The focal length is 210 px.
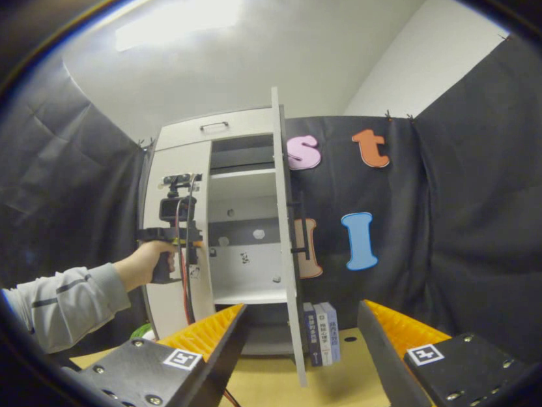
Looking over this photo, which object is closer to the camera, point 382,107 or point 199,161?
point 199,161

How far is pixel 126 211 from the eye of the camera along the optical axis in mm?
1069

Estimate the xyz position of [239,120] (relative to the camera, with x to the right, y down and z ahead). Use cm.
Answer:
(-12.4, -34.6, 70.8)

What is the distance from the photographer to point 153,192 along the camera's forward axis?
2.033 ft

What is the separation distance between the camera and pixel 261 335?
0.70 m

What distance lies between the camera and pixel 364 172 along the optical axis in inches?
37.14

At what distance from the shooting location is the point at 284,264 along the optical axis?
327 mm

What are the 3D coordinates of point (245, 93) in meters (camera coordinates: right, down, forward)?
(-0.296, -1.269, 1.851)

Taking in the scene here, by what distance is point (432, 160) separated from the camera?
2.724ft

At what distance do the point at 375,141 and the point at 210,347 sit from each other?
1.17 metres

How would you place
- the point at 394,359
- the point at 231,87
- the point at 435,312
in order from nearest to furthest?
1. the point at 394,359
2. the point at 435,312
3. the point at 231,87

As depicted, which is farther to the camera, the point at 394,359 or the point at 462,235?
the point at 462,235

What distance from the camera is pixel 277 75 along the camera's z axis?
1665 millimetres

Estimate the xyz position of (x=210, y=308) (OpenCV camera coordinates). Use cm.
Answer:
(-18.4, 33.0, 50.9)

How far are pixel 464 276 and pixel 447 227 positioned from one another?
0.28 meters

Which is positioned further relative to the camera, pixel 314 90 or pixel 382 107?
pixel 314 90

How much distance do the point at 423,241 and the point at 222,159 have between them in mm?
1027

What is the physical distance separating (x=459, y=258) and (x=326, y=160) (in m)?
0.84

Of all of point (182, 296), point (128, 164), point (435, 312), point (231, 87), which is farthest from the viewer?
point (231, 87)

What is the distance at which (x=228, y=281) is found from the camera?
810mm

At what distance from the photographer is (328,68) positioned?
1551 mm

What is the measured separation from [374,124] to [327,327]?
1.17 meters

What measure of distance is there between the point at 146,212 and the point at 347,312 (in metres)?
0.96
